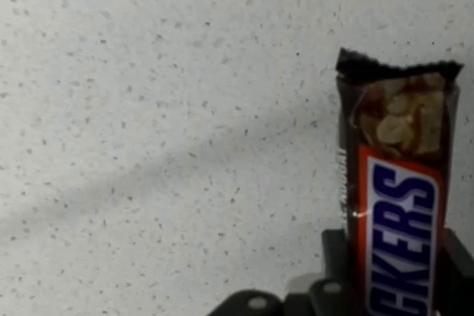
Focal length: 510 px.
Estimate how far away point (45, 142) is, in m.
0.25
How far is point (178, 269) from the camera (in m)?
0.28
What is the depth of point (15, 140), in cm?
24.5
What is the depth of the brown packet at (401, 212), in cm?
14.0
